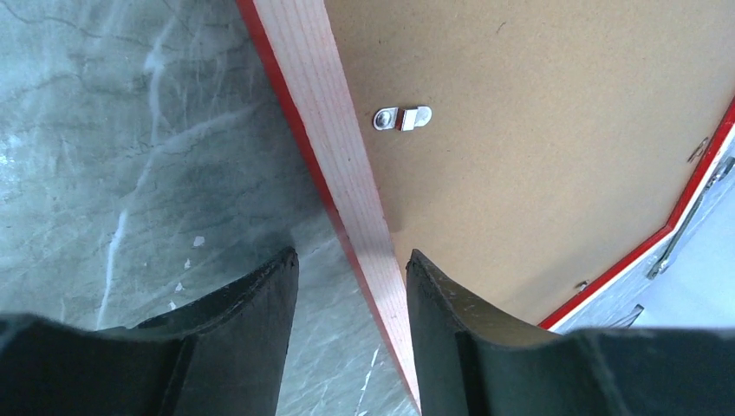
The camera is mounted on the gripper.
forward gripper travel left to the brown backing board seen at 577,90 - 7.2 centimeters
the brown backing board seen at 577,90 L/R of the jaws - right
